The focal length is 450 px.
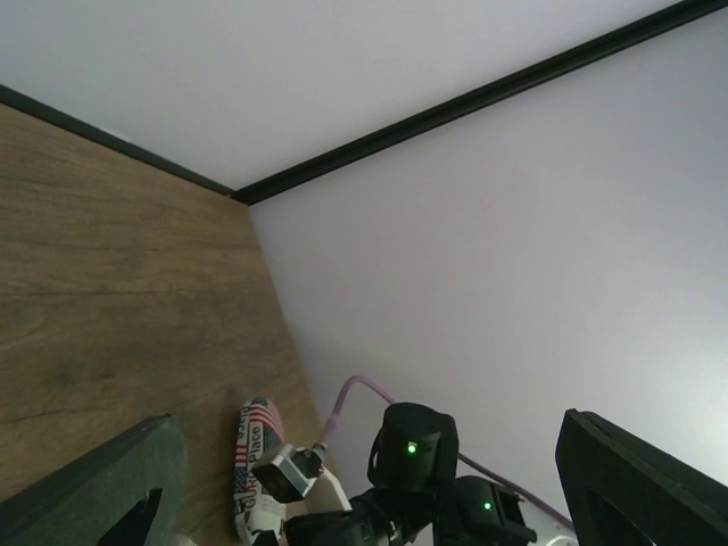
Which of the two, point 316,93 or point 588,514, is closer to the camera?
point 588,514

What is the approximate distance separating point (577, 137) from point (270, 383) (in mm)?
669

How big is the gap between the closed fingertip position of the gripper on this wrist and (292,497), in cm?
31.2

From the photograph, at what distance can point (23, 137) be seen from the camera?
38.2cm

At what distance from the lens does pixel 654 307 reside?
0.746 metres

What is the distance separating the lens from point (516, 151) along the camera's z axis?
0.802 m

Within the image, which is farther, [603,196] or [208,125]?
[603,196]

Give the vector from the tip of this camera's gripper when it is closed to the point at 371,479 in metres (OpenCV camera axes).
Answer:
(0.002, 0.152, 0.315)

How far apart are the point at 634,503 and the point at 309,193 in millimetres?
834

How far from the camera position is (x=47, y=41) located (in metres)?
0.365

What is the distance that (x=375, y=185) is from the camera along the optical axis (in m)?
0.841

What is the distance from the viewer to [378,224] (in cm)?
83.5

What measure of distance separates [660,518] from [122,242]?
496 mm

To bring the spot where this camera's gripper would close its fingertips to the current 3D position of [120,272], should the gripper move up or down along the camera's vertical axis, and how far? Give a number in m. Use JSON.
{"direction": "up", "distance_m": 0.039}

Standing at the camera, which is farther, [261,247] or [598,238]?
[261,247]

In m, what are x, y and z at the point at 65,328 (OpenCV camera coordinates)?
(-0.242, 0.041, 0.353)

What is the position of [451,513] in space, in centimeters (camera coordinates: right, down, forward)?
(7.3, 20.9, 39.1)

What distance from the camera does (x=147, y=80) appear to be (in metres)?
0.453

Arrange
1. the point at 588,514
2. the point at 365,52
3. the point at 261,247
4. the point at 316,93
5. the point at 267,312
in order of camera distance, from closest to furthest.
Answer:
1. the point at 588,514
2. the point at 365,52
3. the point at 316,93
4. the point at 267,312
5. the point at 261,247

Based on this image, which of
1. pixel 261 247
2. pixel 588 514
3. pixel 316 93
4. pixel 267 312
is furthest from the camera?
pixel 261 247

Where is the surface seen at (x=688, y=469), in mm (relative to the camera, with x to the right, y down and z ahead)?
(47, 28, 65)

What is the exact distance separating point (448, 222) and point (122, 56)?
22.08 inches

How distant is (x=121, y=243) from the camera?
17.84 inches

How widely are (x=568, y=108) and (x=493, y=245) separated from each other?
279 millimetres

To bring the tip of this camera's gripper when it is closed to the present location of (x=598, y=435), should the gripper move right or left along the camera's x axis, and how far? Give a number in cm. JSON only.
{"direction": "right", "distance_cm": 4.1}

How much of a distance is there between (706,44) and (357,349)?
81.5 cm

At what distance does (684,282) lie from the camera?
0.743 m
